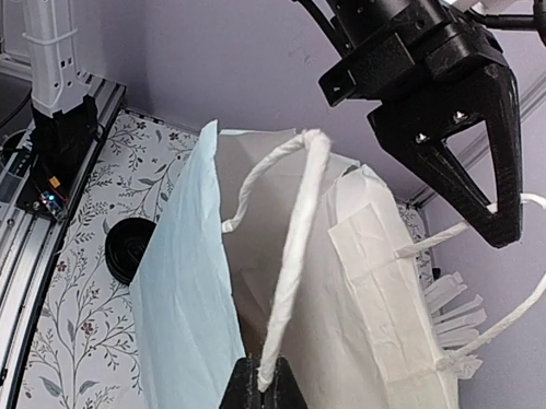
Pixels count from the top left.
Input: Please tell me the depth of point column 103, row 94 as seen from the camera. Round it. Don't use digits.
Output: Twenty-five inches
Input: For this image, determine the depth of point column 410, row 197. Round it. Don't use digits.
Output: Thirty-five inches
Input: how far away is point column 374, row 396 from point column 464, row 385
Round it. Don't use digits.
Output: Twenty-two inches
